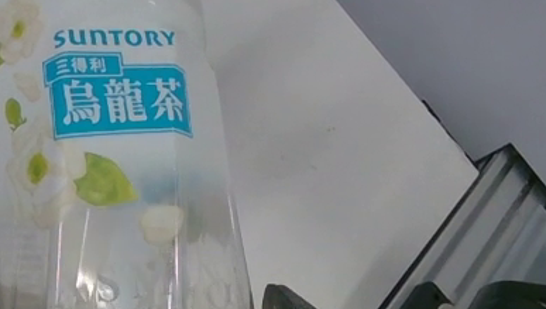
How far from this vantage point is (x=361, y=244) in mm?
523

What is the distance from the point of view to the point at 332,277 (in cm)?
49.2

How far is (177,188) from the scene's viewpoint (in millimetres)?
129

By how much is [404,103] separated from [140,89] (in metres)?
0.52

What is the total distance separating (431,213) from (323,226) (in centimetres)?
12.4

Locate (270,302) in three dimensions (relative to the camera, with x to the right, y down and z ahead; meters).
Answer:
(-0.001, 0.034, 0.139)

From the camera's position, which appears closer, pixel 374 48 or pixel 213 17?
pixel 213 17

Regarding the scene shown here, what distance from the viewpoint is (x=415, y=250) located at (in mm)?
555

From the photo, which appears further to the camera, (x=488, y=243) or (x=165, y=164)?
(x=488, y=243)

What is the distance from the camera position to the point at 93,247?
118mm

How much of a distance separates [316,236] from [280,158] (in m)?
0.07

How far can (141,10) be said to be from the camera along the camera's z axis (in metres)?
0.14

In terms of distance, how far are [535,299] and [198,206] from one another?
1.006 feet

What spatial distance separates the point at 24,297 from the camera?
11.7cm

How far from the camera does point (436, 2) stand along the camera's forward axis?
0.65 meters

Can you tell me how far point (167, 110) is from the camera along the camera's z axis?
0.13 meters

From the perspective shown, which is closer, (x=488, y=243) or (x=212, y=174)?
(x=212, y=174)

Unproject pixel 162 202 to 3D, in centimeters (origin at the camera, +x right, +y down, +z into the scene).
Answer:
(-2.3, 1.0, 12.6)

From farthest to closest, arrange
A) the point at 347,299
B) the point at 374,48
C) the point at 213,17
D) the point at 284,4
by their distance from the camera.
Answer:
1. the point at 374,48
2. the point at 284,4
3. the point at 213,17
4. the point at 347,299

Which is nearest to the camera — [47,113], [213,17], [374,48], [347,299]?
[47,113]

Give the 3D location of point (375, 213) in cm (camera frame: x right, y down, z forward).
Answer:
(8.5, 5.2, 54.6)

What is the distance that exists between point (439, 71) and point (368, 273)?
260mm

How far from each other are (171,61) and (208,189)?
0.03 metres
